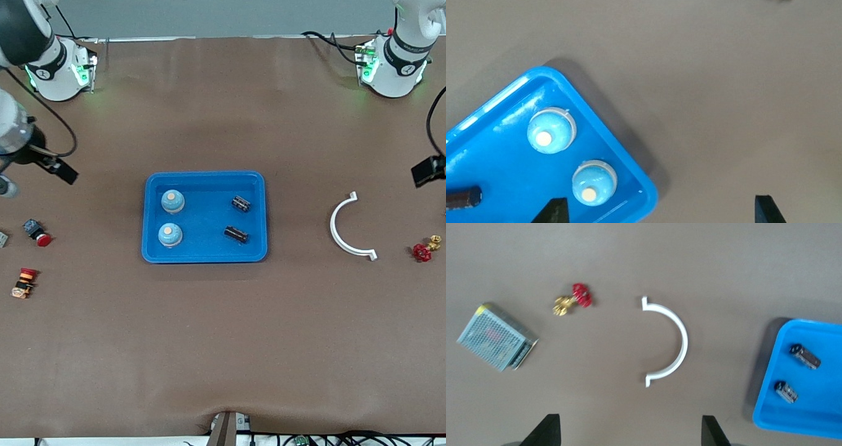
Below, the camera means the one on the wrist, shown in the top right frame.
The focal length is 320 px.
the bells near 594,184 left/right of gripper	left
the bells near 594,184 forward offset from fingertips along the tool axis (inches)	10.4
